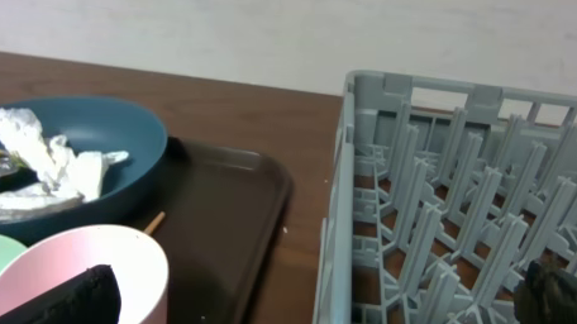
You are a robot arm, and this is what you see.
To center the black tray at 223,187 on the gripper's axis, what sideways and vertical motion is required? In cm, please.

Move 8.7 centimeters left and 12.7 centimeters down.

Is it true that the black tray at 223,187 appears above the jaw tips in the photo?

Yes.

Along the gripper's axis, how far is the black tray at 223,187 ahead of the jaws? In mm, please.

Looks like 274 millimeters.

